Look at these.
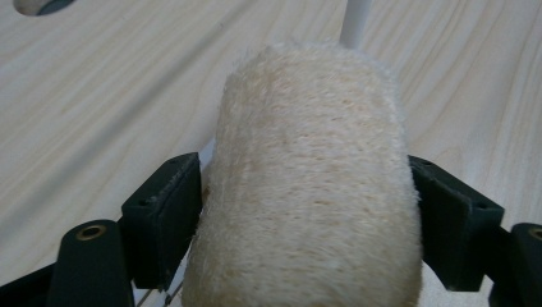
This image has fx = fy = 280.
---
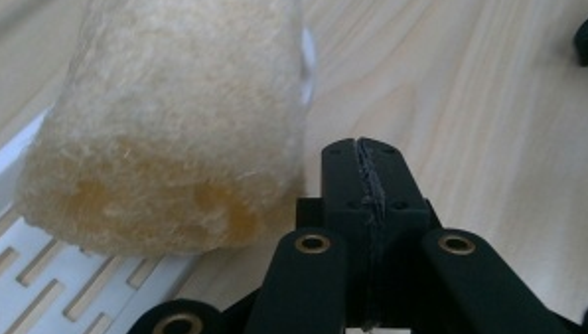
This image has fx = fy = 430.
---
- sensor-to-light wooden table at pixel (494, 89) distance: 0.17 m
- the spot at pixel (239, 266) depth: 0.14 m
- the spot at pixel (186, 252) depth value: 0.12 m
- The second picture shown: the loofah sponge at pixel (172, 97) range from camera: 0.09 m
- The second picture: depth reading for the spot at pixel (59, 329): 0.13 m
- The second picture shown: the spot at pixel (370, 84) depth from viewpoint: 0.17 m
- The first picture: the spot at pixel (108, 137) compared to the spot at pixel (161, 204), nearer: The spot at pixel (161, 204)
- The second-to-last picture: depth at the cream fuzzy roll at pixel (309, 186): 0.06 m
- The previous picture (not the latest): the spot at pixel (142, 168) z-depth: 0.14 m
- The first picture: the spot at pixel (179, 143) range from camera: 0.14 m
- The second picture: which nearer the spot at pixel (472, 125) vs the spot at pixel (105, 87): The spot at pixel (105, 87)
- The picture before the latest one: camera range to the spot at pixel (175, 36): 0.17 m
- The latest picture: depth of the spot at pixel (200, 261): 0.14 m
